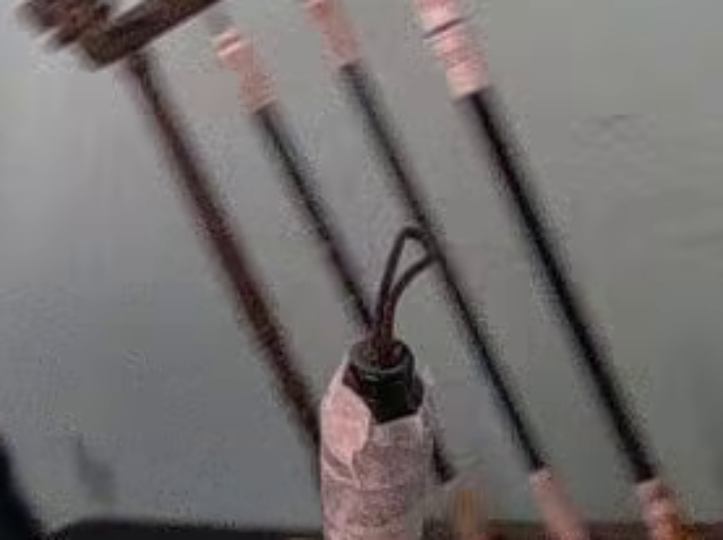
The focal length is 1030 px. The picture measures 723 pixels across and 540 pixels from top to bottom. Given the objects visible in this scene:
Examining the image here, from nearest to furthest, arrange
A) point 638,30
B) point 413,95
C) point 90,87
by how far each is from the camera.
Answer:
point 638,30 → point 413,95 → point 90,87

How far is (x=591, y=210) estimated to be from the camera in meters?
0.454

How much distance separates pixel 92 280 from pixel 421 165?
33.4cm

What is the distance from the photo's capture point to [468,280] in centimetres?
51.9

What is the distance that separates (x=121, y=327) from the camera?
0.748m

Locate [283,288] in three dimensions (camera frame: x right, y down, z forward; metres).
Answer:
(-0.047, 0.011, 0.612)

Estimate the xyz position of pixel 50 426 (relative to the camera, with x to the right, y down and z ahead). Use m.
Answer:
(-0.277, 0.140, 0.909)

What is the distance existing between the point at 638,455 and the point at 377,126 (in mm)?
132

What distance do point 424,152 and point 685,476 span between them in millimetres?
198

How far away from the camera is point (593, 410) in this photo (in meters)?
0.513

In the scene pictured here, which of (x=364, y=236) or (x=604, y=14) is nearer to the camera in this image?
(x=604, y=14)

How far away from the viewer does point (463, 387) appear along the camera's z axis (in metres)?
0.562

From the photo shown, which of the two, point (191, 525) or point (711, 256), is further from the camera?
point (191, 525)

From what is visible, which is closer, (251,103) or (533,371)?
(251,103)

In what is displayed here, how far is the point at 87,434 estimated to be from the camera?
87.1 cm

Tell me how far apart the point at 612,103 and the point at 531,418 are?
18.8 centimetres

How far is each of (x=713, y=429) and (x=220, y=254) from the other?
0.238 meters

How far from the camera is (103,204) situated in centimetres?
68.6

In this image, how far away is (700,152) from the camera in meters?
0.409

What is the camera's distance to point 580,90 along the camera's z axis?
427 millimetres

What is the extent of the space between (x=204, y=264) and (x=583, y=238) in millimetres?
271

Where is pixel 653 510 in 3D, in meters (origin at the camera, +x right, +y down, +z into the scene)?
(0.092, 0.076, 0.330)

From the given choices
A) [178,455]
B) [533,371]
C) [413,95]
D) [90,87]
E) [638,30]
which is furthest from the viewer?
[178,455]
